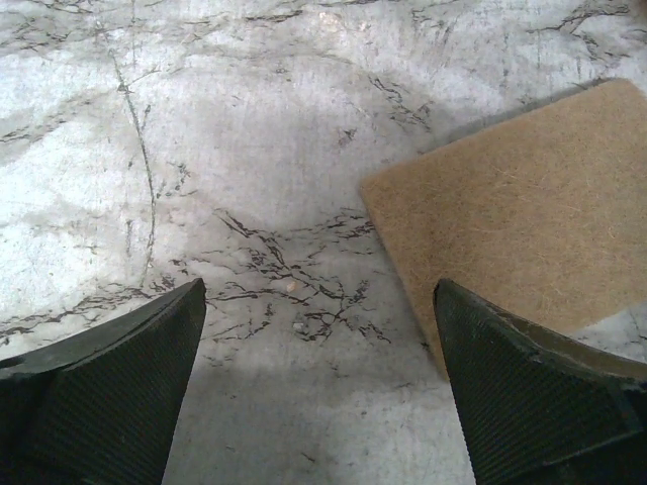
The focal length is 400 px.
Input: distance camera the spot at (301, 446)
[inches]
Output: 6.5 in
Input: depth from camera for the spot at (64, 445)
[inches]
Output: 2.7 in
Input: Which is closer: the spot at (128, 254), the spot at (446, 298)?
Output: the spot at (446, 298)
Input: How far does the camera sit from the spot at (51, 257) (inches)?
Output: 7.1 in
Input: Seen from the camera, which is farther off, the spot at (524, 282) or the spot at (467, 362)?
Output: the spot at (524, 282)
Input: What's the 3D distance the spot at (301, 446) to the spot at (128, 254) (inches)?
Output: 4.5 in
